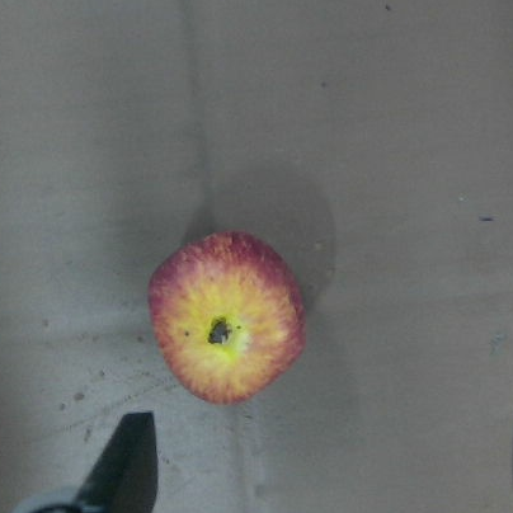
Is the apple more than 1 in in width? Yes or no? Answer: yes
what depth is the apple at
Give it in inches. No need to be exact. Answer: 9
